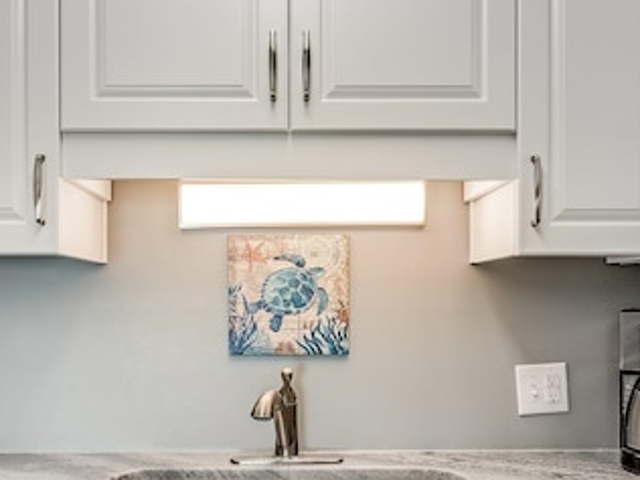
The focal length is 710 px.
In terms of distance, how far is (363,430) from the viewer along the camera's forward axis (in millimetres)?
1811

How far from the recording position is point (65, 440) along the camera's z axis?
69.5 inches

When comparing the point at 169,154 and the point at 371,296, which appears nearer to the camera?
the point at 169,154

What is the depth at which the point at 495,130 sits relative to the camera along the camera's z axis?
5.10 ft

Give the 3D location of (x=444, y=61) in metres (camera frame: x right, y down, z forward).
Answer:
(0.26, -0.37, 1.55)

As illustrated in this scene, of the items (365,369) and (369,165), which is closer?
(369,165)

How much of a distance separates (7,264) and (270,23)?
35.5 inches

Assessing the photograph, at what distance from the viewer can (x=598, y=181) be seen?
155cm

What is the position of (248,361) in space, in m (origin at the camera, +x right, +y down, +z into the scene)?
(-0.19, 0.32, 1.82)

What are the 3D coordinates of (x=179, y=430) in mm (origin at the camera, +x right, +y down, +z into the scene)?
(-364, 492, 1788)

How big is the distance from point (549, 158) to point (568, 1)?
13.2 inches

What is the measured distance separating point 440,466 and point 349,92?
89cm

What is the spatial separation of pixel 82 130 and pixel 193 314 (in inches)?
21.6

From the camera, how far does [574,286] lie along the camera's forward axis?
1.87m

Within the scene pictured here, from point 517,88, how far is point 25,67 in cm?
104

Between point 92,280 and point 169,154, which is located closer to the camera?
point 169,154

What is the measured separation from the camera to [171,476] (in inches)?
65.2

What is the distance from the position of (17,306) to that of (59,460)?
41 centimetres

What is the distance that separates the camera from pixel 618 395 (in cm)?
185

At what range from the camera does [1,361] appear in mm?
1777

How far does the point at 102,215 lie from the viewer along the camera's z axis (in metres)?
1.79
